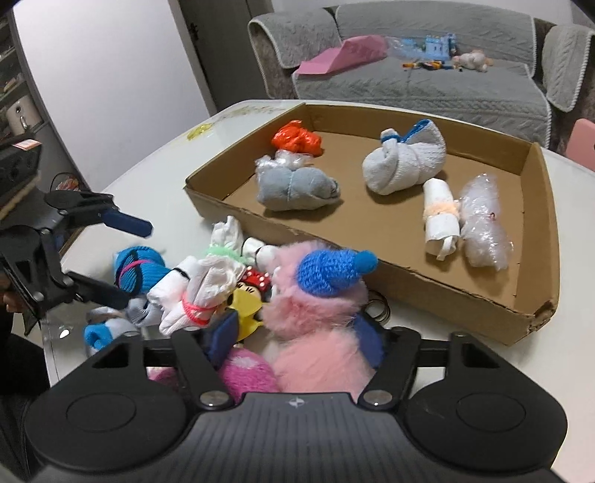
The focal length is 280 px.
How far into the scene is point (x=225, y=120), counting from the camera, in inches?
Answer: I'd estimate 21.8 in.
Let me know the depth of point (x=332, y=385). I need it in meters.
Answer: The depth is 0.122 m.
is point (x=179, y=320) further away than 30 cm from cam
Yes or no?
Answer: No
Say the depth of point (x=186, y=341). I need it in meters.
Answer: It's roughly 0.087 m from the lens.
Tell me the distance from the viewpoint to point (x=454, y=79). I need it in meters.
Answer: It's roughly 0.761 m from the lens.
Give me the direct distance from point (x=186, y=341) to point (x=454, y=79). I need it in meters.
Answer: About 1.151 m apart.
